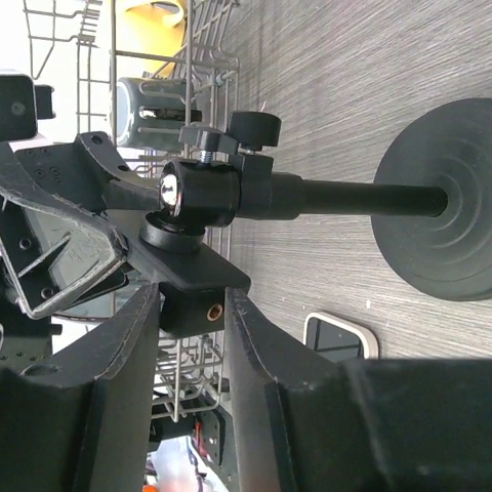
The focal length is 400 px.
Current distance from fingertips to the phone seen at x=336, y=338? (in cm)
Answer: 20.5 cm
